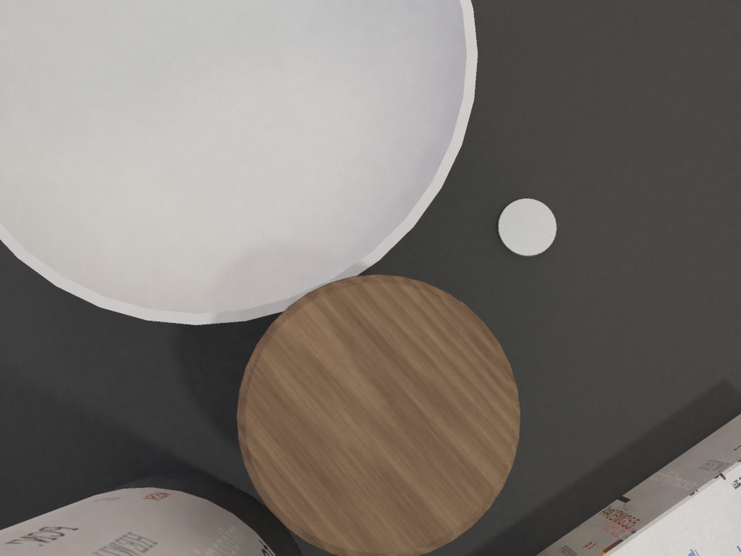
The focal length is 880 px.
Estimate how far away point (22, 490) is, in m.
0.276
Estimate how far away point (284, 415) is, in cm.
18.2
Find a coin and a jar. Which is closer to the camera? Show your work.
Coin: pixel (527, 227), depth ≈ 28.4 cm
Jar: pixel (378, 417), depth ≈ 18.2 cm
Depths: 18.2 < 28.4
Answer: jar
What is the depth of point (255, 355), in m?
0.184
